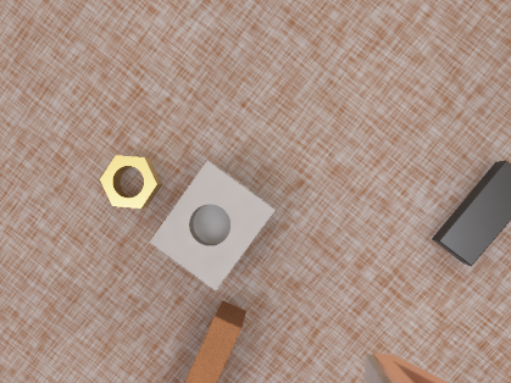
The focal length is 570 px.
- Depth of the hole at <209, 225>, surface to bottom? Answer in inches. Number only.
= 0.7
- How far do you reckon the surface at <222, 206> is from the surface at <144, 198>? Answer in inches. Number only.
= 3.0
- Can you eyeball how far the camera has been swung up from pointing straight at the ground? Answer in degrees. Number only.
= 2
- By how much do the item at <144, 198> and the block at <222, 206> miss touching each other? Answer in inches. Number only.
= 1.0
